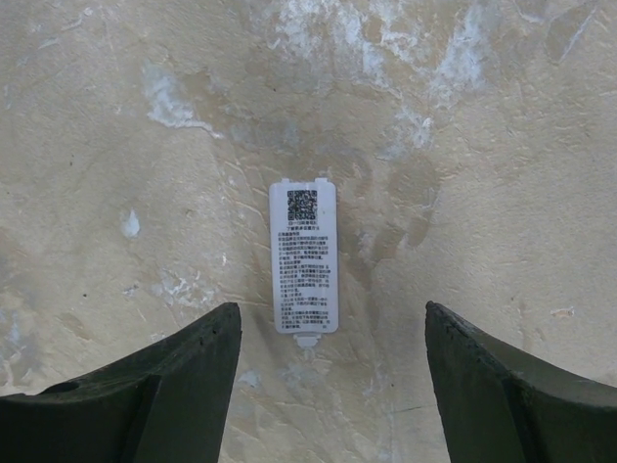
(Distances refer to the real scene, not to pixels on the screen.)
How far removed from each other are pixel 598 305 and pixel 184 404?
157 millimetres

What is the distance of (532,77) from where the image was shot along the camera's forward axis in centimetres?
14.0

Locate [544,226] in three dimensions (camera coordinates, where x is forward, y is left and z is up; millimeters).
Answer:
(152, -88, 2)

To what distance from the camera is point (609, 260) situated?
15.4 cm

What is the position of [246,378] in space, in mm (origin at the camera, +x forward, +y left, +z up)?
(175, 25, -60)

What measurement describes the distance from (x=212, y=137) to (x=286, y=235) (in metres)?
0.04

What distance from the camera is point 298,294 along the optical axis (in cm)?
15.9

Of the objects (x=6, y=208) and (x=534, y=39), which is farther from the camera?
(x=6, y=208)

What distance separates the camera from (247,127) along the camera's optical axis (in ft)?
0.49

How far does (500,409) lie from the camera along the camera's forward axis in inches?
3.05

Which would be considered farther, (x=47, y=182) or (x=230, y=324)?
(x=47, y=182)

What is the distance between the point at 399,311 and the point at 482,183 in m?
0.06

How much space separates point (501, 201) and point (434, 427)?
0.10 meters

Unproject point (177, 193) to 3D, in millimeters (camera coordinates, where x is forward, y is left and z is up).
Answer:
(158, 47, 14)

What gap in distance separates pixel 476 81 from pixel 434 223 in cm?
5.1

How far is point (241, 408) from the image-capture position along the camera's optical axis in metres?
0.18

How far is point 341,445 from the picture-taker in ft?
0.59

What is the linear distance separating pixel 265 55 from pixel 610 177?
0.428ft

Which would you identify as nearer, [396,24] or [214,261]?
[396,24]

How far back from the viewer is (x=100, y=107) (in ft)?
0.50

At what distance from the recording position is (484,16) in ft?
0.45
